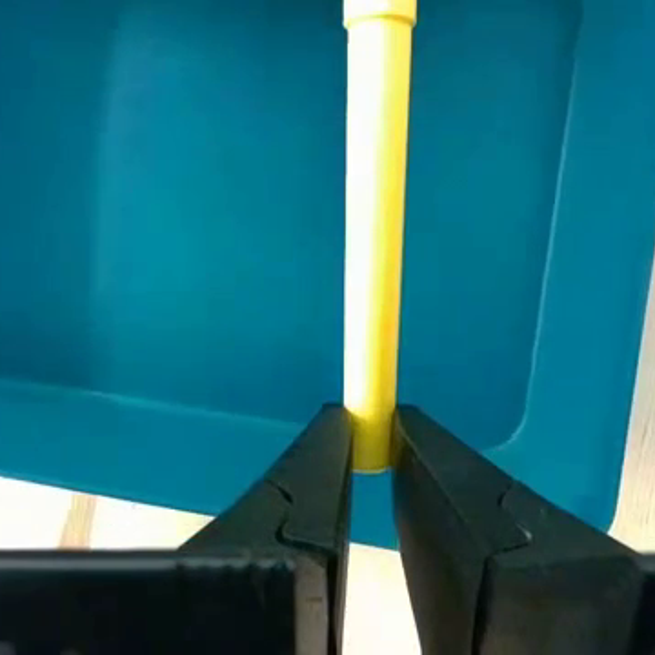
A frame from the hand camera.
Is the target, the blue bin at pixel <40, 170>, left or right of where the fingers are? Left.
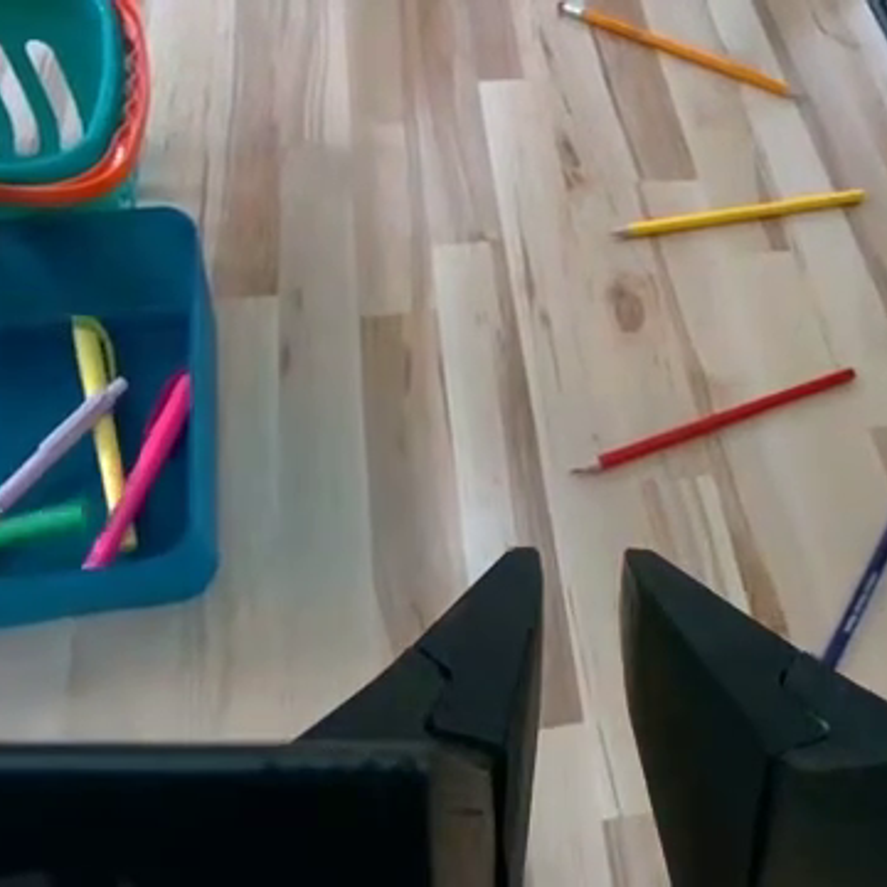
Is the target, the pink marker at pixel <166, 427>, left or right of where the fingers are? Left.
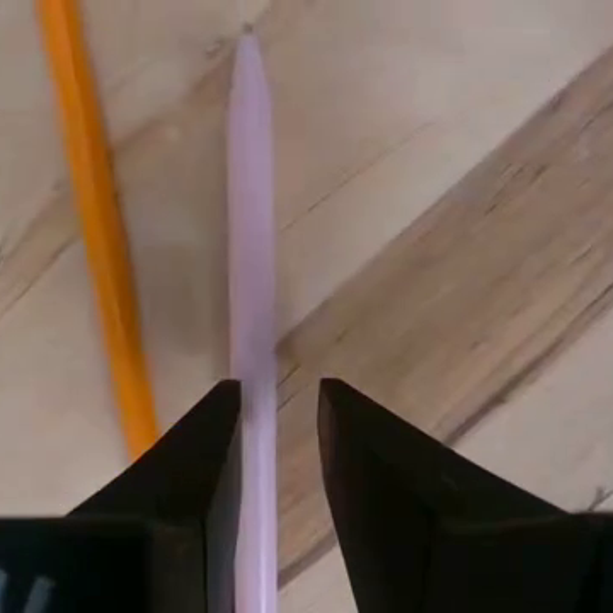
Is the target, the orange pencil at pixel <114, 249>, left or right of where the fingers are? Left.
